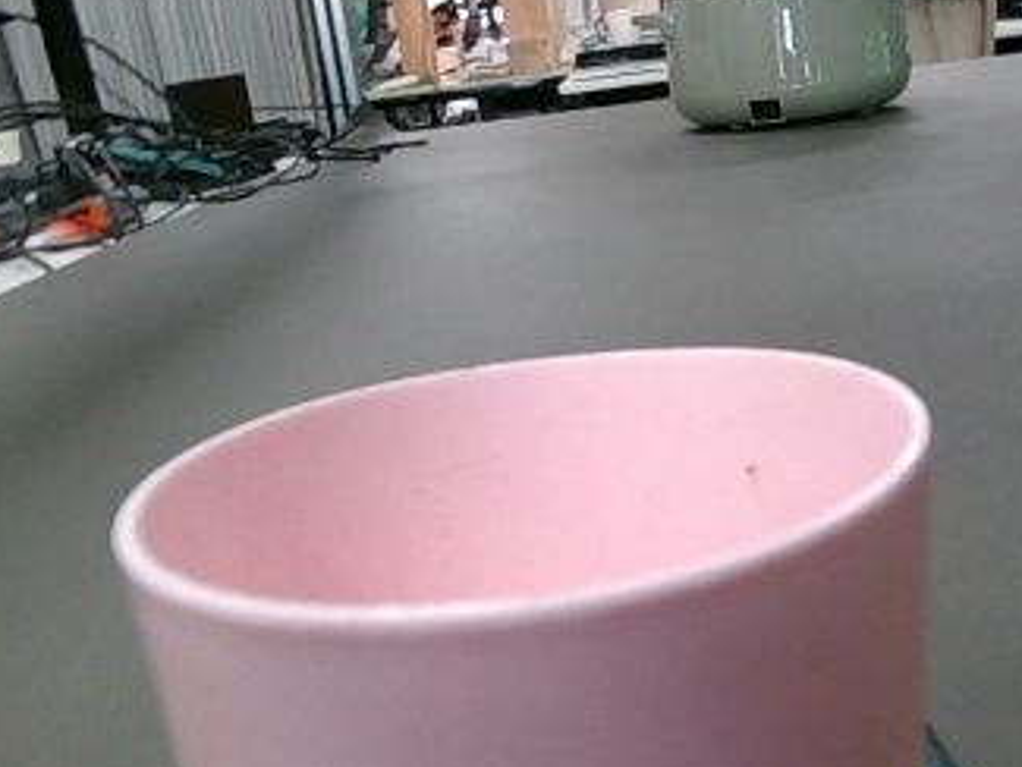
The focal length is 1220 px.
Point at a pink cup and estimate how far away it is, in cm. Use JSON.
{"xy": [536, 652], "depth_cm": 7.8}
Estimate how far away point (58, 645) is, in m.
0.278
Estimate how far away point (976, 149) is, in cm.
86.5
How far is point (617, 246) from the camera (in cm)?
68.2
